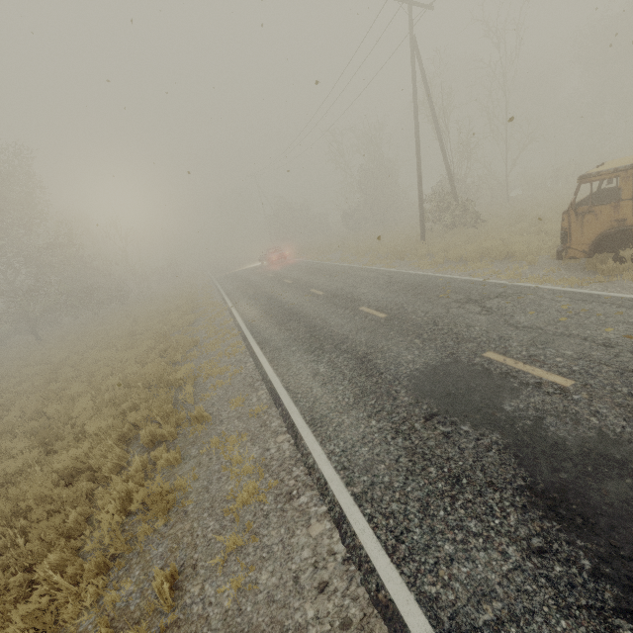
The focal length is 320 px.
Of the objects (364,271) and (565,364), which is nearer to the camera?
(565,364)

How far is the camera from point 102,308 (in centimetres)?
3119

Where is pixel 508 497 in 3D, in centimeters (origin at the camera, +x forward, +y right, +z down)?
(341, 207, 194)

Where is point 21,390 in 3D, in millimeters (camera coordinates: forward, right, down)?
(12773, -11915, 2974)

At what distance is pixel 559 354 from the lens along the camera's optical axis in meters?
5.33

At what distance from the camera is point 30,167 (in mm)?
23438

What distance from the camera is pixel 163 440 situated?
6.90 meters

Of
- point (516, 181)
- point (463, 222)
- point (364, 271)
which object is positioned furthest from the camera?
point (516, 181)

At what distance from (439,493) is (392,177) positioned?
1348 inches

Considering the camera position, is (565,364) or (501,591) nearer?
(501,591)

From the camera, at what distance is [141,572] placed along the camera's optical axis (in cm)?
410

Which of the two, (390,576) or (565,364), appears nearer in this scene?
(390,576)

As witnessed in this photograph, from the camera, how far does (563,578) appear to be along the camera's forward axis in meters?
2.66

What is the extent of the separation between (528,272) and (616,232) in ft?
7.23

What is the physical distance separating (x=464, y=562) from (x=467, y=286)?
823 centimetres

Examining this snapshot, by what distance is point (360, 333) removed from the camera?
8.55 meters

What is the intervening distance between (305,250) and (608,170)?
25777mm

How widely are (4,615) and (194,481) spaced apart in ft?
8.03

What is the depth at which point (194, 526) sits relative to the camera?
4.53 metres

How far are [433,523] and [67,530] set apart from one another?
5.72 m

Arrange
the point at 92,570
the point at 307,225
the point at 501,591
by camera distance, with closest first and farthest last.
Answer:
the point at 501,591 → the point at 92,570 → the point at 307,225

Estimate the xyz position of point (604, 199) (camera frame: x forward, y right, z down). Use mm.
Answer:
(9977, 9088, -3694)

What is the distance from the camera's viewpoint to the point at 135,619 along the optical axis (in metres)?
3.57
